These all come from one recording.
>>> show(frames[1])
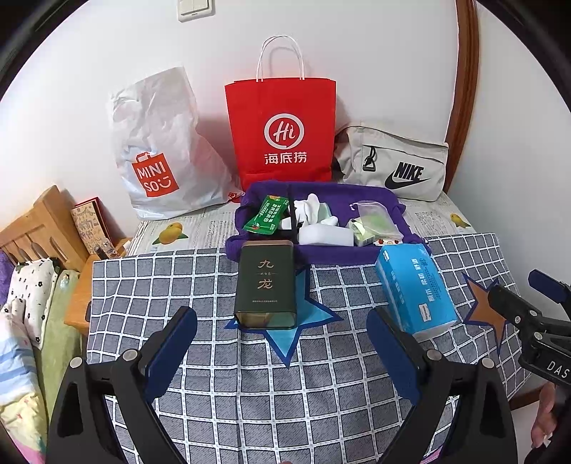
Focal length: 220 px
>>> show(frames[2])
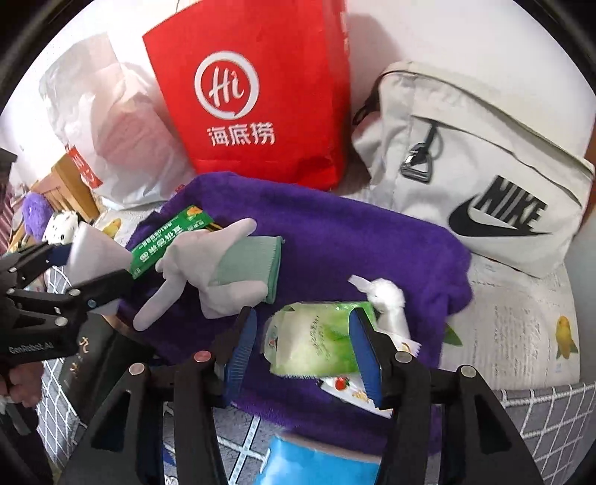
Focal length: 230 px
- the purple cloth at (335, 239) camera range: 24cm
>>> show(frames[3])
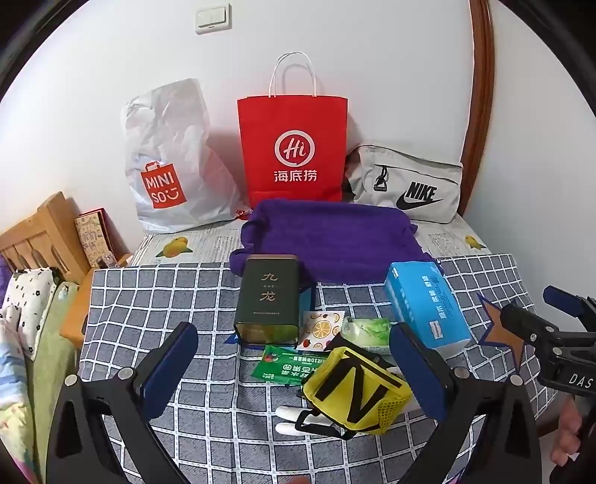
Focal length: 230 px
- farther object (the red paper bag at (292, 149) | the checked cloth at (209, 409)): the red paper bag
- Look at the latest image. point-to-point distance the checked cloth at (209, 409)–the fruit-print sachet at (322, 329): 19cm
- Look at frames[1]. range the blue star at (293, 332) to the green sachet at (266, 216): 21cm
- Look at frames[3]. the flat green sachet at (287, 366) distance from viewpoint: 27cm
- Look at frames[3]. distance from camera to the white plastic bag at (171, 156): 35cm
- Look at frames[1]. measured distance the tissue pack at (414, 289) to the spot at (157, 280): 43cm
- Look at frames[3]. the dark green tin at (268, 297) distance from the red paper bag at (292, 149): 33cm
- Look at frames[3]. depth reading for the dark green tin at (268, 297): 28cm
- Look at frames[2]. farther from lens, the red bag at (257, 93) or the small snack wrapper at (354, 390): the red bag
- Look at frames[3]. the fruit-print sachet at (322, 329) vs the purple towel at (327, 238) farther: the purple towel
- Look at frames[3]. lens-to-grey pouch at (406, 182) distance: 48cm
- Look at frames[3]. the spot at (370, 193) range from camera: 51cm
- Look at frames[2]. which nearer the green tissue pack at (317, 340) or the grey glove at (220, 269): the green tissue pack
